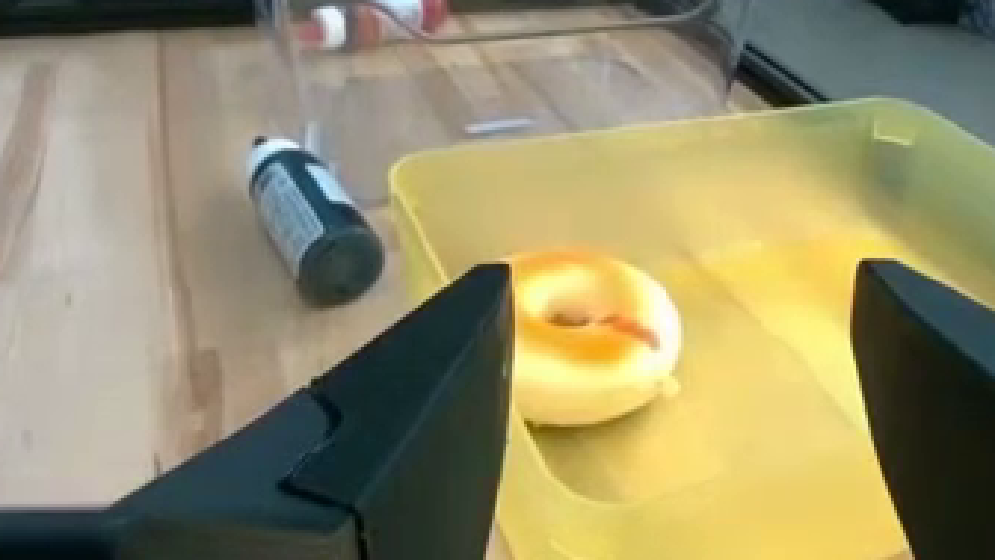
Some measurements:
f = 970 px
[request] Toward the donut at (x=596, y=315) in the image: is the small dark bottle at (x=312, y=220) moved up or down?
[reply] down
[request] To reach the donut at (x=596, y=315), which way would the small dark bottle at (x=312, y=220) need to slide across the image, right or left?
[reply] right
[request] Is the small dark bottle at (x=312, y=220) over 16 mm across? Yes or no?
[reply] Yes.
